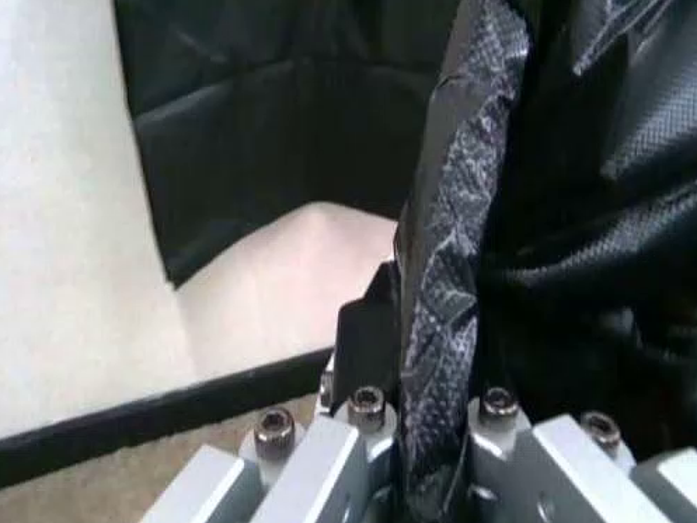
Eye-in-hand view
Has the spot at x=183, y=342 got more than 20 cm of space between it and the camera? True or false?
True.

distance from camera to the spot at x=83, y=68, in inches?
13.9 in.

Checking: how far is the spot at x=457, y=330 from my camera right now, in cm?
9.3 cm.

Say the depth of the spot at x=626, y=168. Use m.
0.115 m.

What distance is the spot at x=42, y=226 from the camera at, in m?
0.394 m.

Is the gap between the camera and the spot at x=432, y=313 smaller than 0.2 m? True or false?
True.

